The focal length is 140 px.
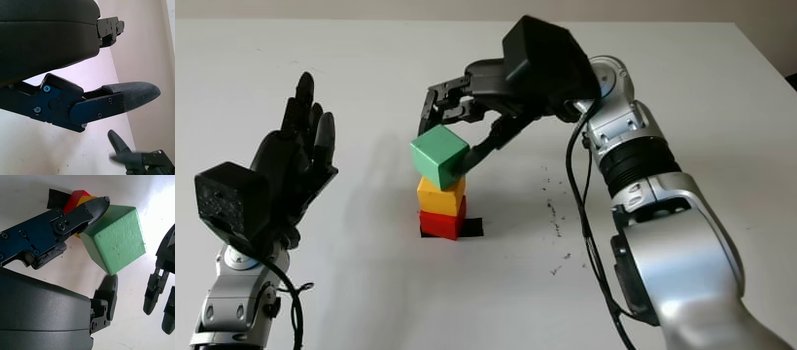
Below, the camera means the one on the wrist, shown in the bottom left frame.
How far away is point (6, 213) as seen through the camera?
0.679 ft

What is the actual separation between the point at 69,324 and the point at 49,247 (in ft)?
0.148

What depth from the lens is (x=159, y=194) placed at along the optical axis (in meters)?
0.300

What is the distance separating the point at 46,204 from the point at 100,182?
9.8 cm

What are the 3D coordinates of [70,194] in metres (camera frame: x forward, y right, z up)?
(0.231, -0.028, 0.111)

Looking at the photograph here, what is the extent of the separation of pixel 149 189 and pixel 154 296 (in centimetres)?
20.7

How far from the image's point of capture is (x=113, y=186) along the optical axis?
0.255 metres

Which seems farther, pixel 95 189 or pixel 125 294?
pixel 125 294

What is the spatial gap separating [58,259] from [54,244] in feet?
0.616

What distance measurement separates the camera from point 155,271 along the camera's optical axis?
0.286 meters

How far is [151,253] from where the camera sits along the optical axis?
36.5cm

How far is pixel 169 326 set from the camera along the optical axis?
246 millimetres

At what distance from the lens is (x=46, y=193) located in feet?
0.712

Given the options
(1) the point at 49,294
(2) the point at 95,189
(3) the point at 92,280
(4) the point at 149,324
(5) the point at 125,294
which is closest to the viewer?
(1) the point at 49,294

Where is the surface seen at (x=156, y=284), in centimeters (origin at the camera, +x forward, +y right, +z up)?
(27.6, 12.9, -4.2)

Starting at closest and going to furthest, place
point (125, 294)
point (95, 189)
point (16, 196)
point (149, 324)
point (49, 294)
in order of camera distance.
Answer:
1. point (49, 294)
2. point (16, 196)
3. point (95, 189)
4. point (125, 294)
5. point (149, 324)

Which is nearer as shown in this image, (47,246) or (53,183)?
(47,246)

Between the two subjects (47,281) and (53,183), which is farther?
(47,281)

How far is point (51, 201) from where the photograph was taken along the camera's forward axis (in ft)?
0.735

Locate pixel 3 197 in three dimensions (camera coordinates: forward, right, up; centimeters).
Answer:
(19.7, -12.1, 9.3)

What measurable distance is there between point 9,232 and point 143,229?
30.3 cm

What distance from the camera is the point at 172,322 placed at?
0.242 m

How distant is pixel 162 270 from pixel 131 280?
10.1 centimetres
